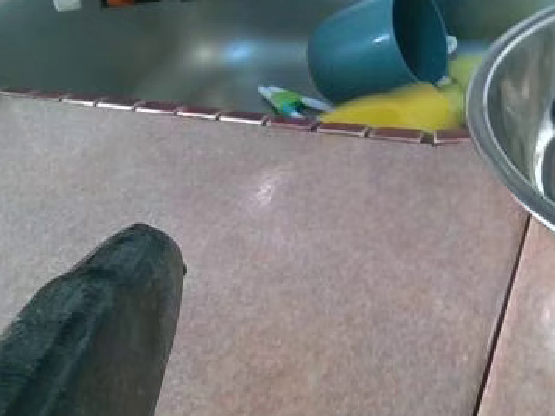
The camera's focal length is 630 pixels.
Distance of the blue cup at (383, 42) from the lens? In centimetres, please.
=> From where the picture was taken, the blue cup at (383, 42) is about 44.5cm away.
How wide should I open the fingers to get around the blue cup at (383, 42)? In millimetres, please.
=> The blue cup at (383, 42) is approximately 71mm in width.
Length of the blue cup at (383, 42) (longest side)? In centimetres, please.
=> The estimated length of the blue cup at (383, 42) is 11.0cm.
